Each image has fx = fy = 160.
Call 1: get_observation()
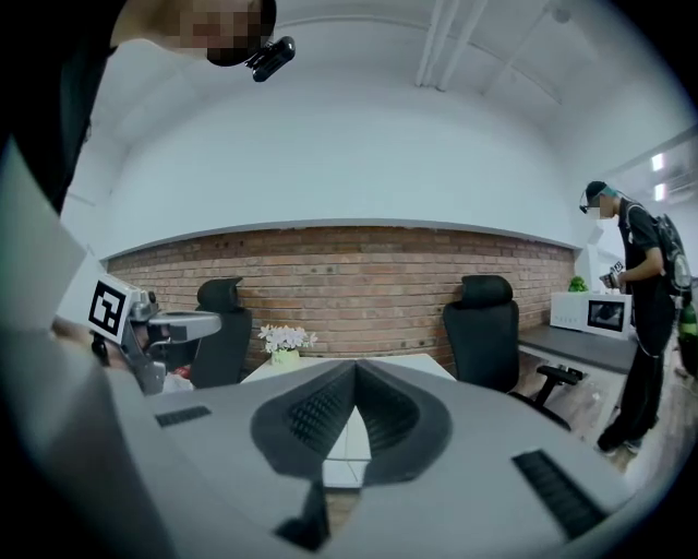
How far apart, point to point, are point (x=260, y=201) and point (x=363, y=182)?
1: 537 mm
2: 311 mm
1
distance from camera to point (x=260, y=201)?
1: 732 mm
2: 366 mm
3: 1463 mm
1
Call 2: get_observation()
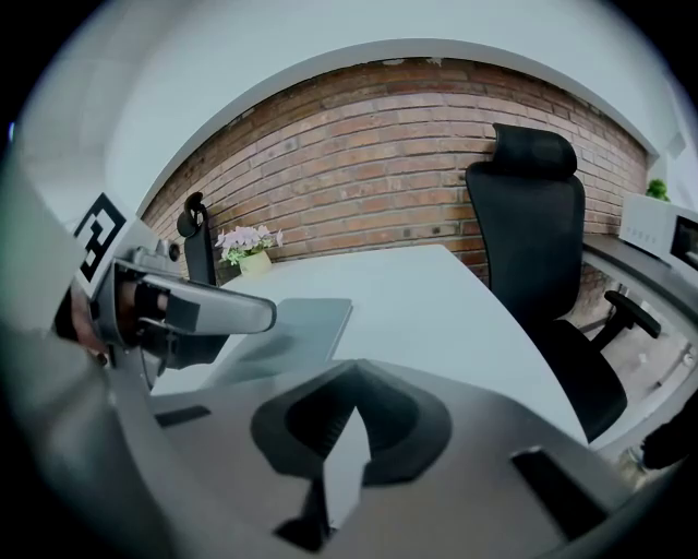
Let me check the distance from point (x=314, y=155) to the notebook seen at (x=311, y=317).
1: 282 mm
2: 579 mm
2
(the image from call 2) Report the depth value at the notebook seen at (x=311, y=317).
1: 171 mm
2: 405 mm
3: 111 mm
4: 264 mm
4
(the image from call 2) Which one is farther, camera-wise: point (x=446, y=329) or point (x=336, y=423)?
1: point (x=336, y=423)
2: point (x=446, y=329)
2
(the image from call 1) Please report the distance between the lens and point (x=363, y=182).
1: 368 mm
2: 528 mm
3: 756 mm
3
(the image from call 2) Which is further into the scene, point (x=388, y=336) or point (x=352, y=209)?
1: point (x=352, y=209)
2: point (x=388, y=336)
1
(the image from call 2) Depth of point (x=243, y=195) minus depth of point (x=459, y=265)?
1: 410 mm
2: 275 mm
2
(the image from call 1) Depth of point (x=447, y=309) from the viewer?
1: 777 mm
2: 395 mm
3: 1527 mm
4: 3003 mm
1
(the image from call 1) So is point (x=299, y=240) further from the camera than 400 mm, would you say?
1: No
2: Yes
2
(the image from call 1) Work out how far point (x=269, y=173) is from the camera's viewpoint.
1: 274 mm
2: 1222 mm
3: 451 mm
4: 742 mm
4
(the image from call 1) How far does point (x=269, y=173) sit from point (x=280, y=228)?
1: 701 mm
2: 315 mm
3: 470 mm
2
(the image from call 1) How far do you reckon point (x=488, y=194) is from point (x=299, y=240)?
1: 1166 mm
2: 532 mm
1
